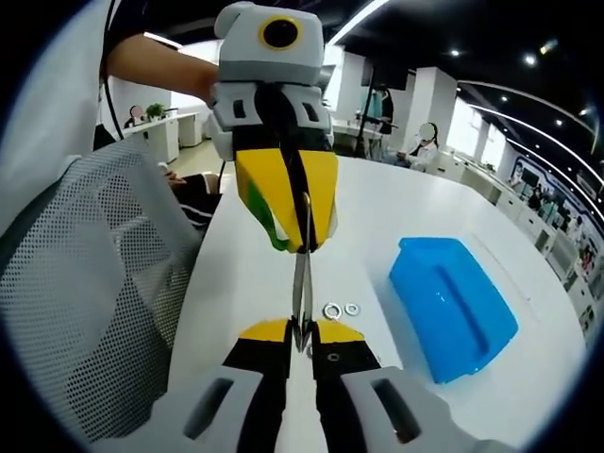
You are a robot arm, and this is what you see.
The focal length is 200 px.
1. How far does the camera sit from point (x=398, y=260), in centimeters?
I'd say 21.0 cm.
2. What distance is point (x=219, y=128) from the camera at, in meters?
Roughly 0.089 m.
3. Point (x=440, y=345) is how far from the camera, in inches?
Depth: 5.0 in.
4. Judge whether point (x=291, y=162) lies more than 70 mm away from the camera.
Yes.
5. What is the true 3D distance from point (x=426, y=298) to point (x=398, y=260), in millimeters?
Close to 61 mm.
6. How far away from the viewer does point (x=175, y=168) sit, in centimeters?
Depth: 234.3 cm.
